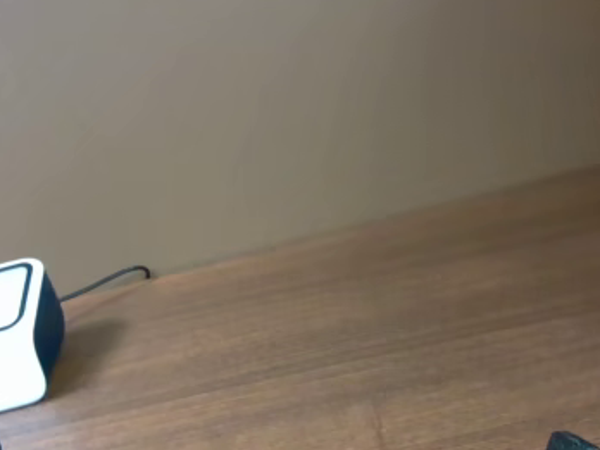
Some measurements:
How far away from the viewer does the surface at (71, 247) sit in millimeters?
603 mm.
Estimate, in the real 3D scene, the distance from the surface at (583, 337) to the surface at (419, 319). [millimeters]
116 mm.
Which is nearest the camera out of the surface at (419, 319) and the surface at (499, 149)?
The surface at (419, 319).
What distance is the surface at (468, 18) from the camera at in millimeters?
572 mm.
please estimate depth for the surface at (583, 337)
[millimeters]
391 mm.
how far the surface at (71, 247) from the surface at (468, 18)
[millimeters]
478 mm.
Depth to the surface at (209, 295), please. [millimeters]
560 mm.
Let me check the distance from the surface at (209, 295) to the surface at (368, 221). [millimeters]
202 mm.
